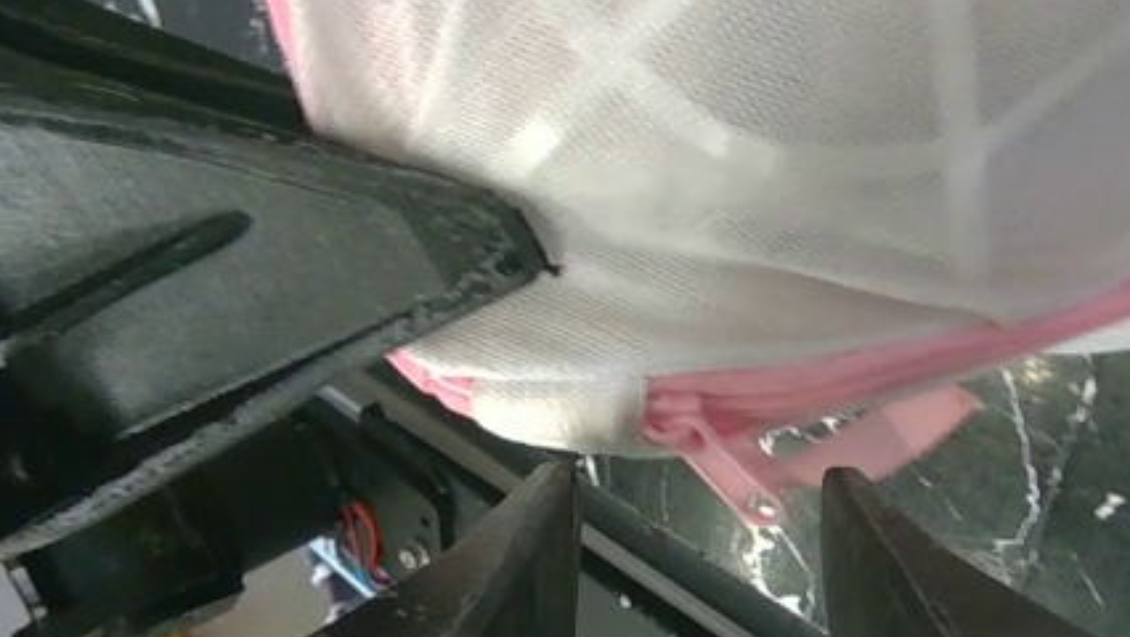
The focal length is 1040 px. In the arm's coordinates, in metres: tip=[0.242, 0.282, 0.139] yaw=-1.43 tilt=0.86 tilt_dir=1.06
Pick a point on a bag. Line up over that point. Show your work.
Bag: at (897, 46)
Where the gripper would land: (711, 473)
Gap right in the image ≈ 0.025 m
Gap up in the image ≈ 0.061 m
Image right, in the arm's axes = (cos(yaw), sin(yaw)) = (cos(-1.43), sin(-1.43)) = (0.140, -0.990)
Image up, in the arm's axes = (-sin(yaw), cos(yaw)) = (0.990, 0.140)
Move = gap right × image right + gap up × image up = 0.025 × (0.140, -0.990) + 0.061 × (0.990, 0.140) = (0.064, -0.016) m
New position = tip + move = (0.242, 0.282) + (0.064, -0.016) = (0.306, 0.266) m
Distance to move = √(0.064² + (-0.016)²) = 0.066 m
Lined up to begin with (within 0.02 m)? 0.066 ≥ 0.02, so no
